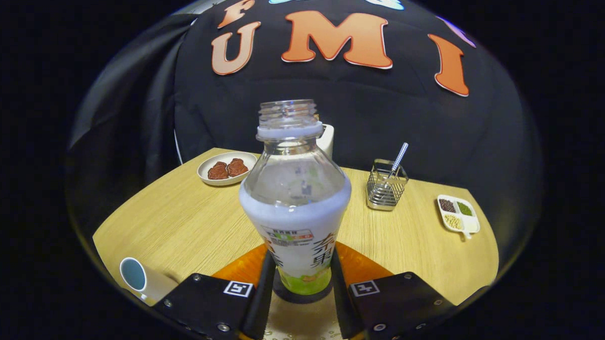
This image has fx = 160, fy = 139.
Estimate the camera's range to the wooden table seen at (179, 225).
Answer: About 27.7cm
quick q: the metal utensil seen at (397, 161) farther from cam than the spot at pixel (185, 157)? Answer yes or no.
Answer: No
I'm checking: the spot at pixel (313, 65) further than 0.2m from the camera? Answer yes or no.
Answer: Yes
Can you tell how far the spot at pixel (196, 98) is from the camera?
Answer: About 65.8cm
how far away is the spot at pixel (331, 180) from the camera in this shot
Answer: About 7.8cm
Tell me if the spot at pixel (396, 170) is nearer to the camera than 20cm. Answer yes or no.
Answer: No
